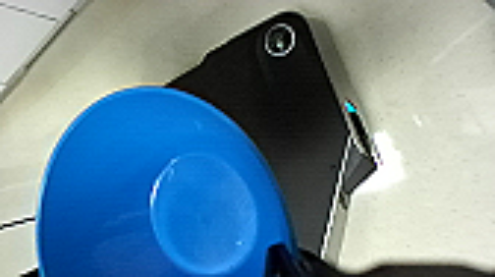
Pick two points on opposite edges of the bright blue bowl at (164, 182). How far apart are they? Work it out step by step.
True size ≈ 14.2 cm
Endpoints: (45, 182), (275, 182)
Size in pixels = 275 - 45 = 230 px
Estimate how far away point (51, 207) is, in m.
0.17
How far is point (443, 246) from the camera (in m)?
0.62
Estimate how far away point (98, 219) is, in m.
0.18
